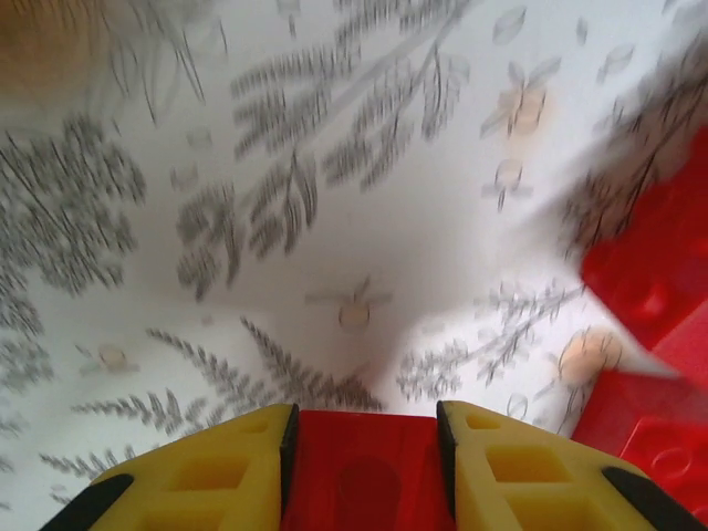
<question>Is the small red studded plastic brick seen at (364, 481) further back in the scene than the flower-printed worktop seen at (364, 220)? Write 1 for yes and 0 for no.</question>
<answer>0</answer>
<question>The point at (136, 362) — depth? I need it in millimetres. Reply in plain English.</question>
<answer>Measured from the camera, the point at (136, 362) is 127 millimeters away.</answer>
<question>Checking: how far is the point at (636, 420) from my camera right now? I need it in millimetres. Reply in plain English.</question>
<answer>In camera coordinates, the point at (636, 420) has a depth of 103 millimeters.</answer>
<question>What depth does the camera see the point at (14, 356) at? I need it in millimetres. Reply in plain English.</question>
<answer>The distance between the lens and the point at (14, 356) is 129 millimeters.</answer>
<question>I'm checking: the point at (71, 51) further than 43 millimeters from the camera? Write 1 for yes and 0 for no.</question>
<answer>1</answer>
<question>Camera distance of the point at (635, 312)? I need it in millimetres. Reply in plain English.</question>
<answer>Looking through the camera, the point at (635, 312) is about 83 millimeters away.</answer>
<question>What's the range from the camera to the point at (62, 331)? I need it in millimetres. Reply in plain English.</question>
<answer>The distance from the camera to the point at (62, 331) is 124 millimeters.</answer>
